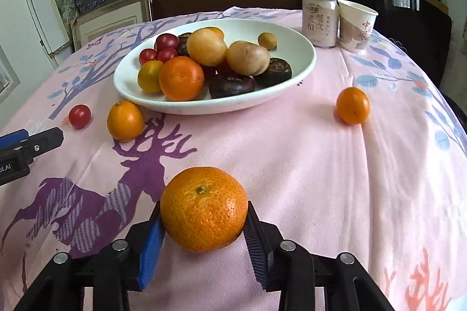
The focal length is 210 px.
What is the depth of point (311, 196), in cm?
13.2
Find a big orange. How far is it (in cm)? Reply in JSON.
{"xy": [204, 204], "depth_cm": 9.1}
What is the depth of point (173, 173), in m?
0.165
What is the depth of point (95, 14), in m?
0.963
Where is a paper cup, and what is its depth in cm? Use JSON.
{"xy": [357, 18], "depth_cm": 20.0}
